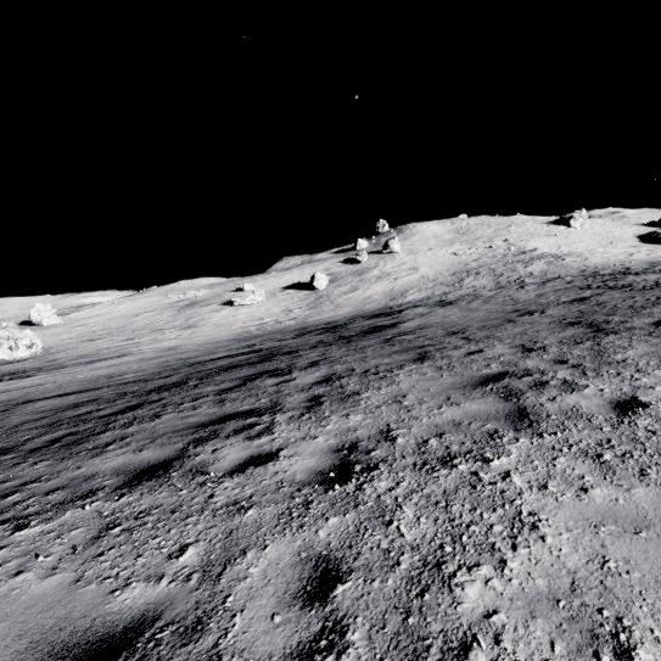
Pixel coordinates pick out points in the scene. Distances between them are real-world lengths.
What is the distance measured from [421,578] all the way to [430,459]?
1.51 metres

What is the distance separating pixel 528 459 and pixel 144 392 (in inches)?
355

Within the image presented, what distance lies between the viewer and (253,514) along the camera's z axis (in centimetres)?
308

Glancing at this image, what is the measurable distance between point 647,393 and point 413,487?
11.1ft

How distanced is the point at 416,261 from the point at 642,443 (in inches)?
2092

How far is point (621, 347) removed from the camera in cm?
687

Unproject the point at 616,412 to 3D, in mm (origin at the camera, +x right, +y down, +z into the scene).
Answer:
(3057, 881, 4137)

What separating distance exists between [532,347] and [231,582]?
24.6ft

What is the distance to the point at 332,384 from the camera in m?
7.25

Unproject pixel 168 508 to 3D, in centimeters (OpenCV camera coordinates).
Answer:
(-142, 157, 335)

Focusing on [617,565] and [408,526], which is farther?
[408,526]

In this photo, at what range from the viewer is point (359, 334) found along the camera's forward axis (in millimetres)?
16462

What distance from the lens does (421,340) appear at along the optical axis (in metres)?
11.5

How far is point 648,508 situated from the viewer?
2.54 meters

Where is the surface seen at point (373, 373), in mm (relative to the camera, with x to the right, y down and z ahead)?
(844, 864, 7711)

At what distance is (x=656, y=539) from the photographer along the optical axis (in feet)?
7.40

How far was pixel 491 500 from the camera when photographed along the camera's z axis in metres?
2.83

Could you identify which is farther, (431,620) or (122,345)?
(122,345)

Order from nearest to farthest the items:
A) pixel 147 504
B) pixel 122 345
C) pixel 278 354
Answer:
pixel 147 504 < pixel 278 354 < pixel 122 345

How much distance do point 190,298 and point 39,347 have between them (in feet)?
73.6

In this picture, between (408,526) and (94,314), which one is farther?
(94,314)

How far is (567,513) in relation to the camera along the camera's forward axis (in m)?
2.59

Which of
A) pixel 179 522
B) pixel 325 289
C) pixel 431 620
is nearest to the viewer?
pixel 431 620
